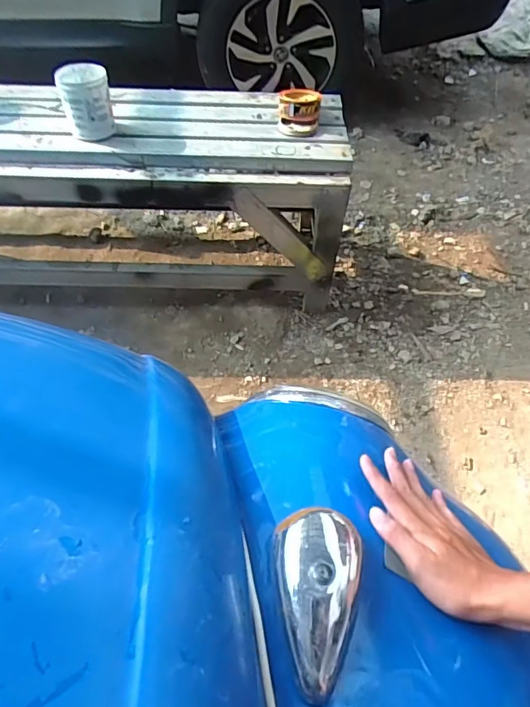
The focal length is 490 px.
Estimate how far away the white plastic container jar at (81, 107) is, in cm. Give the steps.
Opposite edges: (79, 62), (91, 141)
True span ~ 18.8 cm
Apparent span = sqrt((91 - 79)**2 + (141 - 62)**2) = 80 px
Distance from the camera = focal length * true span / apparent span = 490 * 18.8 / 80 = 115.2 cm
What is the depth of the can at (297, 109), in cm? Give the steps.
Opposite edges: (300, 89), (300, 137)
True span ~ 12.2 cm
Apparent span = 137 - 89 = 48 px
Distance from the camera = focal length * true span / apparent span = 490 * 12.2 / 48 = 124.5 cm
